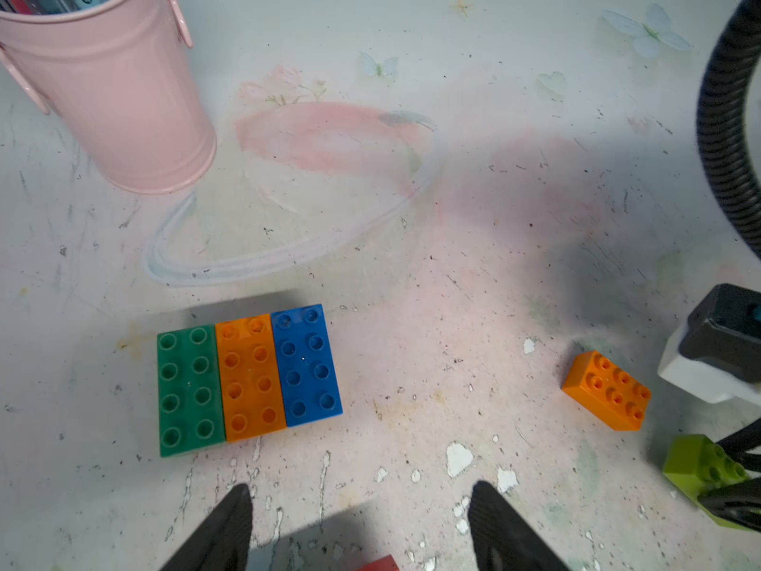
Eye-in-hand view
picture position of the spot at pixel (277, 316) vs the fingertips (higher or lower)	higher
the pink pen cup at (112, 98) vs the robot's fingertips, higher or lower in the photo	higher
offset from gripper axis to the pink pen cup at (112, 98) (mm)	left 143 / up 104
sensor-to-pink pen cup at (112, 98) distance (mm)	184
